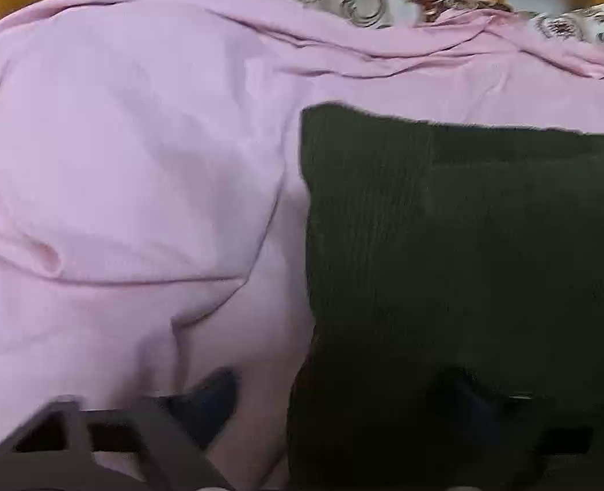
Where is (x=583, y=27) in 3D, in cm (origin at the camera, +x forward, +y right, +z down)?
(40.8, 34.5, -28.5)

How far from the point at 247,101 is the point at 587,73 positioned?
0.341 metres

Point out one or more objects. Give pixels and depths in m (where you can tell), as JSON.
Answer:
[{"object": "pink duvet", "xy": [103, 195], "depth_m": 0.186}, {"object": "green garment", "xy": [535, 242]}]

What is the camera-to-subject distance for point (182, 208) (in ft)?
0.665

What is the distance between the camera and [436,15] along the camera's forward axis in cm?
41.7

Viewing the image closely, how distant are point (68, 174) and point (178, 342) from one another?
0.320 ft

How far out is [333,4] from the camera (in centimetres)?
39.2

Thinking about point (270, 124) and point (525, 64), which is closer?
point (270, 124)

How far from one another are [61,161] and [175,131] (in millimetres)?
65

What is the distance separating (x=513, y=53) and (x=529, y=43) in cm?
2.4

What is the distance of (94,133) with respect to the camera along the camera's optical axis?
0.199 m

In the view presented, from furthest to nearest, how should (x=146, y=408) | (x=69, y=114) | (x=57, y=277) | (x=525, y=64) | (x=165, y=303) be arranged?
1. (x=525, y=64)
2. (x=69, y=114)
3. (x=165, y=303)
4. (x=57, y=277)
5. (x=146, y=408)

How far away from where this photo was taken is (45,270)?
0.155m

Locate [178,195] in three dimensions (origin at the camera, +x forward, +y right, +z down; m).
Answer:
(0.204, -0.060, -0.024)

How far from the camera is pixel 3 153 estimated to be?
0.185 metres

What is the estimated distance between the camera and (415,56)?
1.208ft

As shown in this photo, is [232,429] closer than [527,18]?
Yes

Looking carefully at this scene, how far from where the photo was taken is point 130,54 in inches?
9.15
